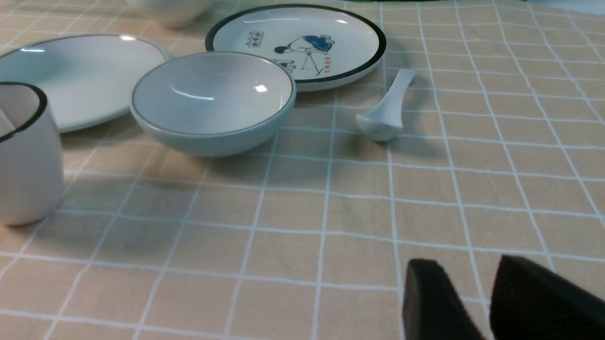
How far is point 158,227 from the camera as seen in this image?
0.961 ft

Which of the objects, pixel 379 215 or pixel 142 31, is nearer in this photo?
pixel 379 215

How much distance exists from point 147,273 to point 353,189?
0.504 feet

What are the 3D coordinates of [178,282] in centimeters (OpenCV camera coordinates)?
(-8.0, 6.4, 26.1)

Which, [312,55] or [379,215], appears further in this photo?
[312,55]

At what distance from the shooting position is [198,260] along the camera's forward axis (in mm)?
273

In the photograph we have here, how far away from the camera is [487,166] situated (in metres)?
0.346

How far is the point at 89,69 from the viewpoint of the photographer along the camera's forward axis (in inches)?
17.20

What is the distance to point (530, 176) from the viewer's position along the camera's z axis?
33.8 centimetres

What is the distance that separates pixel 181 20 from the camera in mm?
500

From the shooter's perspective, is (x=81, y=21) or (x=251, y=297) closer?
(x=251, y=297)

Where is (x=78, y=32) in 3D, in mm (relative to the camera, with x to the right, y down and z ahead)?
(-276, -174, 513)

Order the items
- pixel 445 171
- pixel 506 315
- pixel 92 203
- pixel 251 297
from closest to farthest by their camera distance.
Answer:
1. pixel 506 315
2. pixel 251 297
3. pixel 92 203
4. pixel 445 171

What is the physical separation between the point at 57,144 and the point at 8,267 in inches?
3.24

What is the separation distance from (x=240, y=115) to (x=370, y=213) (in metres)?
0.155

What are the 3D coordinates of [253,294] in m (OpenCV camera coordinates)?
(-0.034, 0.070, 0.256)

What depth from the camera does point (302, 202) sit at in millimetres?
312

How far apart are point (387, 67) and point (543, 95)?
157 millimetres

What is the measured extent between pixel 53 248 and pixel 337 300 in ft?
0.607

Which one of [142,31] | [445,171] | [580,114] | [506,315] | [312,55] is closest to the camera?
[506,315]

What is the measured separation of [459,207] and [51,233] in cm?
28.2

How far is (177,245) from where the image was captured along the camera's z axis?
0.281 m

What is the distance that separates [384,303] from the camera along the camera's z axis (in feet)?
0.829
